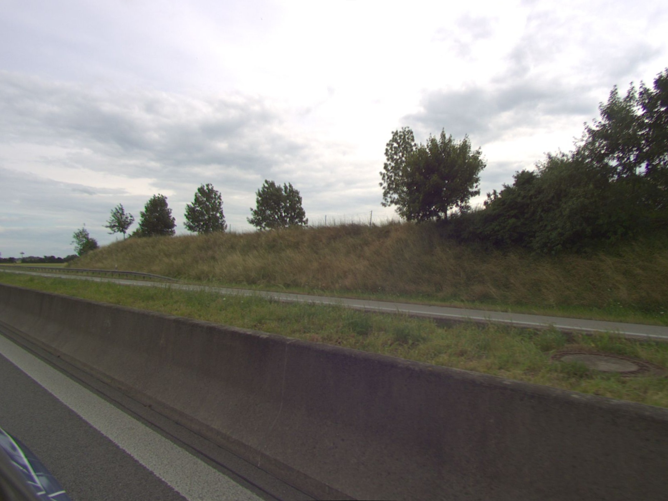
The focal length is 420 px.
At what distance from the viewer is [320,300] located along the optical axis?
1817 cm

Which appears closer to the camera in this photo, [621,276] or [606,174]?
[621,276]

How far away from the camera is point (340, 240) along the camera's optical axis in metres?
31.7

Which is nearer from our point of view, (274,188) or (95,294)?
(95,294)

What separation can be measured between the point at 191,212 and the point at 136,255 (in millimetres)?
8654

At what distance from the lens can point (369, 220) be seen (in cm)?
3312

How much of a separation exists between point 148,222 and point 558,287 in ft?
206

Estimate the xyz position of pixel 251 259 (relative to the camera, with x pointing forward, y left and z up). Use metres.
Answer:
(35.22, 6.83, -0.71)

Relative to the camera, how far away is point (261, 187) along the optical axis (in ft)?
152

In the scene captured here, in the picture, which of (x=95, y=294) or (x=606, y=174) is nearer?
(x=95, y=294)

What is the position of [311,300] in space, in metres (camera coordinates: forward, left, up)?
(17.57, 0.93, -2.06)

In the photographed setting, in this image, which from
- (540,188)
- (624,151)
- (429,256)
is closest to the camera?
(624,151)

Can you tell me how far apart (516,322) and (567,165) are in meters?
12.1

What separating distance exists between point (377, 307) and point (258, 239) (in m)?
27.0

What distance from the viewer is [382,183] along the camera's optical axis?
3422 cm

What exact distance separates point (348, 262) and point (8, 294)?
20.0m

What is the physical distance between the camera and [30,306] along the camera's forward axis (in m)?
8.65

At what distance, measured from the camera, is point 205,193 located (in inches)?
2238

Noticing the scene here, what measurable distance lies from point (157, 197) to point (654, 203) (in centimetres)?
6658

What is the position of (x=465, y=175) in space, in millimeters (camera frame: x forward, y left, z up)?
(23981, -7675, 4273)

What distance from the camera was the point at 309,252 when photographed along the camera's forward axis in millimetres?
32488

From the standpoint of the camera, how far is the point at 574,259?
1869cm

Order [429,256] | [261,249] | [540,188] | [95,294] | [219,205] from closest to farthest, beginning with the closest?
[95,294] → [540,188] → [429,256] → [261,249] → [219,205]
